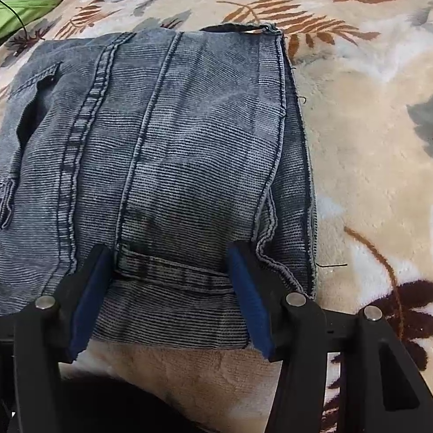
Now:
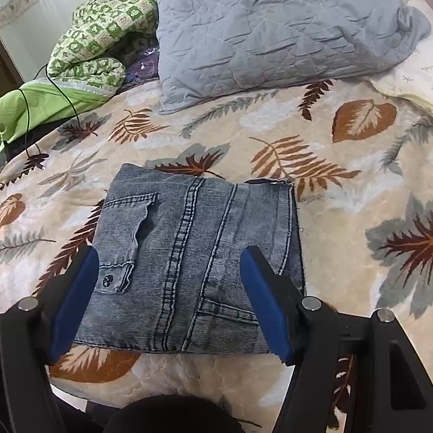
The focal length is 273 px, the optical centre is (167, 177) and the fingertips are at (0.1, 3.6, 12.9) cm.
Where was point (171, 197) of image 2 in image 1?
[77, 64]
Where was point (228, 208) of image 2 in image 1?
[165, 69]
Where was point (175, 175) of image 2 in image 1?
[96, 39]
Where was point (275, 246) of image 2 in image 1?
[257, 133]
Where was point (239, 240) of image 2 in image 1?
[185, 125]
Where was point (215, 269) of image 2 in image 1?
[140, 185]
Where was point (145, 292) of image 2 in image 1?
[31, 229]
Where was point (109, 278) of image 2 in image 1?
out of view
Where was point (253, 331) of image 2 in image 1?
[214, 308]
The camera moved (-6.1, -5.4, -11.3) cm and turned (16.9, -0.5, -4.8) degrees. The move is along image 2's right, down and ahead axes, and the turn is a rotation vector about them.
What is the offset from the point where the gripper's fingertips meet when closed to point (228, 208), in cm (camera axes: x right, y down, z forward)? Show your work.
Match in image 1: (165, 69)
Lens distortion: too large to triangulate
Estimated depth: about 27.3 cm
Right of the camera: about 6.3 cm
Down from the camera: about 3.3 cm
From the fingertips = (right, down, depth) - fingertips = (6.3, 3.3, 27.3) - (0.1, 3.6, 12.9) = (6.2, -0.3, 14.4) cm
Is that point where the fingertips would close? no
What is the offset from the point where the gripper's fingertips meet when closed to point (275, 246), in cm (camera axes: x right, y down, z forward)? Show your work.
Match in image 1: (257, 133)
Lens distortion: too large to triangulate
Estimated depth: about 24.0 cm
Right of the camera: about 10.4 cm
Down from the camera: about 6.6 cm
From the fingertips = (right, down, depth) - fingertips = (10.4, 6.6, 24.0) - (0.1, 3.6, 12.9) = (10.3, 3.0, 11.1) cm
Is that point where the fingertips would close? no
